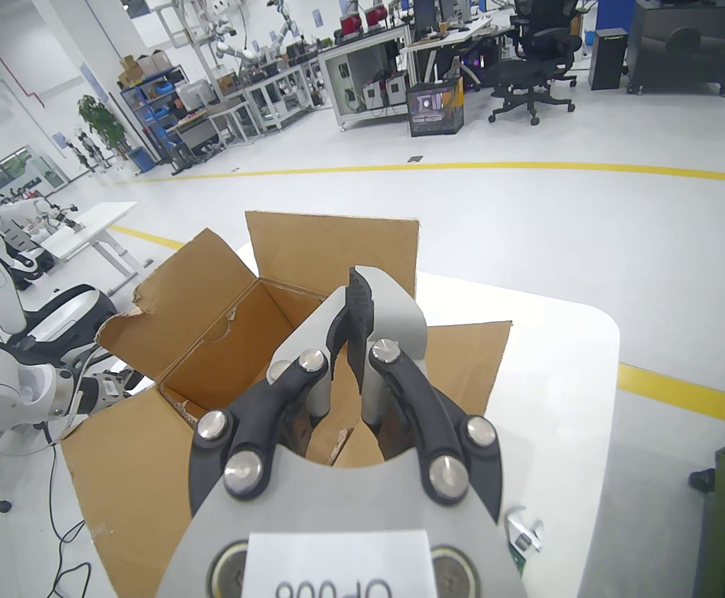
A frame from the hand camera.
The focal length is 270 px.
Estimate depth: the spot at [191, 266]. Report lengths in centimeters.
About 42.8 cm.
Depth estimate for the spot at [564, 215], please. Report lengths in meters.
About 1.423 m.
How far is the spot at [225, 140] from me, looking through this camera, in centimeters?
About 482.9 cm.
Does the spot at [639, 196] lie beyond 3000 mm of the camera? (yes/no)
No.
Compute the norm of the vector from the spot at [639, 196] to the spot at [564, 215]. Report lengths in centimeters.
About 43.1 cm.
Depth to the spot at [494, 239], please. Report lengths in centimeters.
About 146.3 cm.
